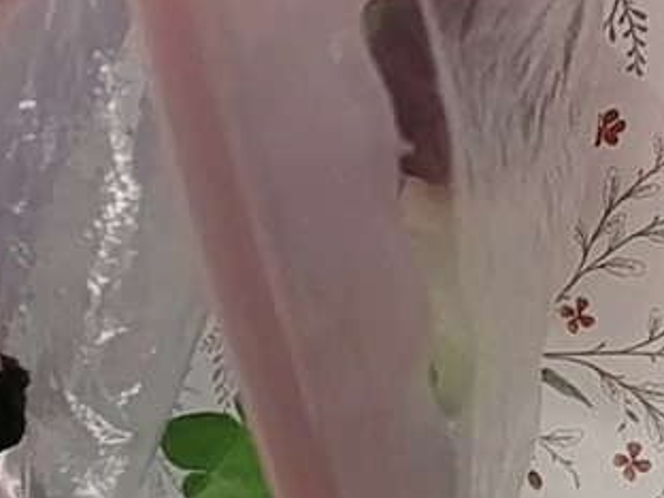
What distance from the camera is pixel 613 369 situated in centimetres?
26.5

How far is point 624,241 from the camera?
0.273 meters

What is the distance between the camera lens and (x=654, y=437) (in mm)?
249

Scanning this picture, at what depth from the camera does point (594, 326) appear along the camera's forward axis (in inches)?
10.78

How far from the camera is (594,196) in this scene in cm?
28.5
